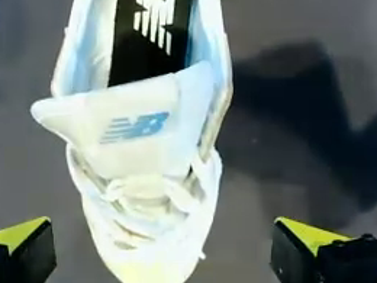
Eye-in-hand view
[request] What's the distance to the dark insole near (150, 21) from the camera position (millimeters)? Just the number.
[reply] 201
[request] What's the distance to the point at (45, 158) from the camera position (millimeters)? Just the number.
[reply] 261
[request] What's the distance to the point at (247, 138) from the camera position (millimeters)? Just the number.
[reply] 258
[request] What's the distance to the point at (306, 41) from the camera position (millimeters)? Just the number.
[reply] 244
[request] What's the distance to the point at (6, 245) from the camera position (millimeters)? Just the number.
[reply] 74
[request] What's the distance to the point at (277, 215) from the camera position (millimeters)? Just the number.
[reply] 270
